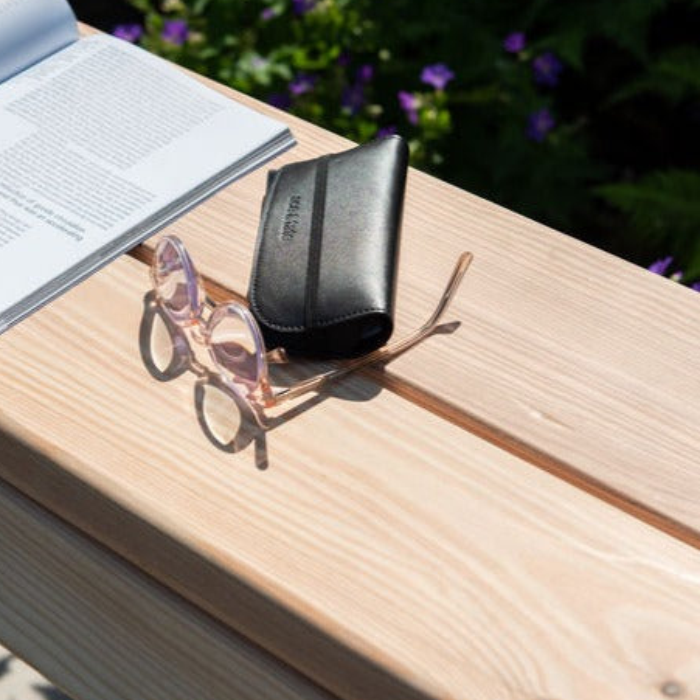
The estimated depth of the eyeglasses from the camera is 99.0 centimetres.
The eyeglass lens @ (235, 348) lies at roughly 100.0 centimetres from the camera.
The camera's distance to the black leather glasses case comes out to 102.4 centimetres.
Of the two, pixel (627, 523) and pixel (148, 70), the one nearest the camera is pixel (627, 523).
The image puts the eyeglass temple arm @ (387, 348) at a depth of 102.3 centimetres.
